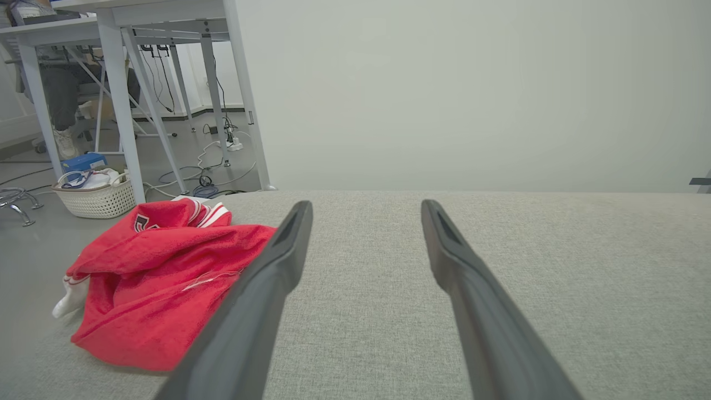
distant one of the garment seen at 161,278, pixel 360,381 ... the garment seen at 161,278
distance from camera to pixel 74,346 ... 238mm
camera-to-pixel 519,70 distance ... 579mm
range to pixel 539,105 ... 609mm
